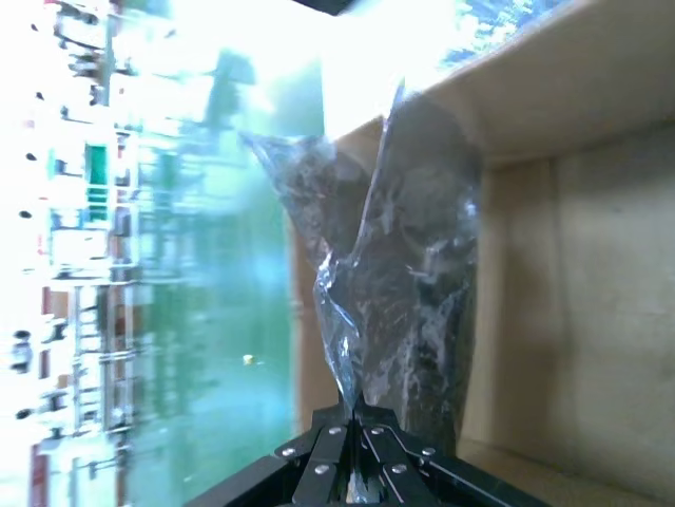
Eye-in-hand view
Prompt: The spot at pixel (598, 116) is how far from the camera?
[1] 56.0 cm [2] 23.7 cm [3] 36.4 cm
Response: 2

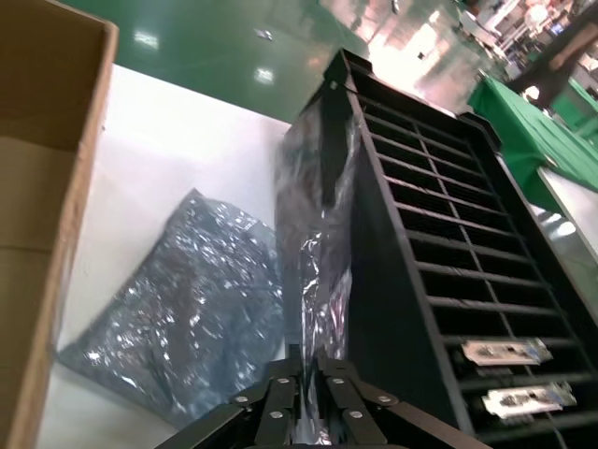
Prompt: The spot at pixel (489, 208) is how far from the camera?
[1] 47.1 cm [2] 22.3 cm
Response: 1

